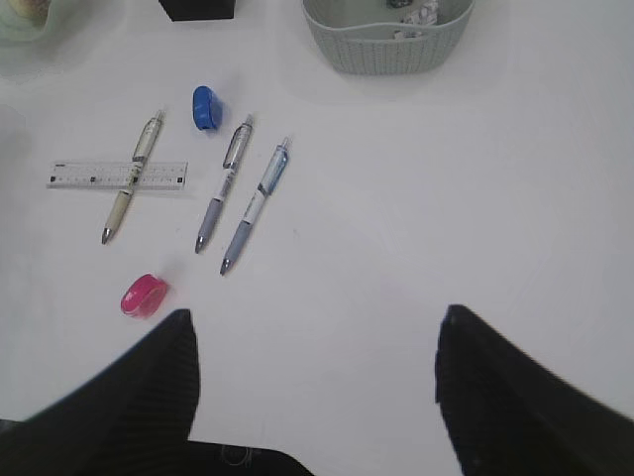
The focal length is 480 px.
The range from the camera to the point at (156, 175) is 50 centimeters.
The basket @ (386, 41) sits 42 centimeters from the camera.
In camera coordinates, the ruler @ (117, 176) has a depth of 50 centimeters.
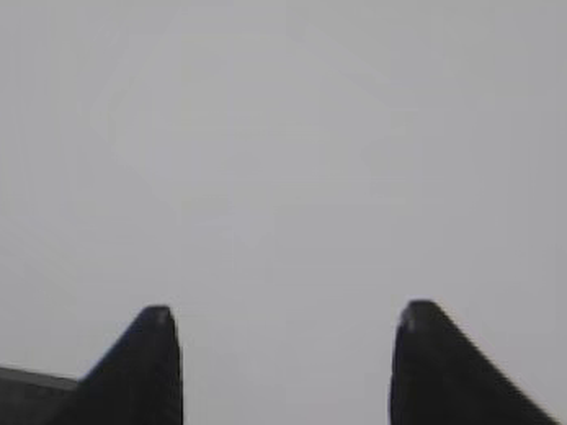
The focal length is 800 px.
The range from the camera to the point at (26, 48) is 48 centimeters.
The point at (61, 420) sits 9 centimeters from the camera.
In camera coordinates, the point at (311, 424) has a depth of 35 centimeters.
